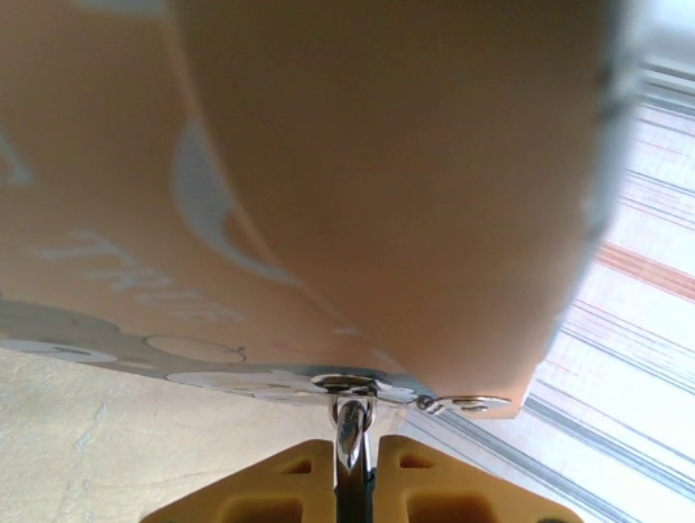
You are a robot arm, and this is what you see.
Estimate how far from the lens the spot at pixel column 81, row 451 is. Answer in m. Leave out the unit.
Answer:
0.183
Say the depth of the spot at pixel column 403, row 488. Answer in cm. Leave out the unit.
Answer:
7.1
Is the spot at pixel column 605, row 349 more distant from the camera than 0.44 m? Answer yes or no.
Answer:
yes
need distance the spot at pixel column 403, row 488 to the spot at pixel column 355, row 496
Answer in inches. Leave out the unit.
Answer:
0.3
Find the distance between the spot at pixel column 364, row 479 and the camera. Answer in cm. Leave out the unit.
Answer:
7.5
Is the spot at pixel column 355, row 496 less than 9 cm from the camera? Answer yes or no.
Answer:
yes
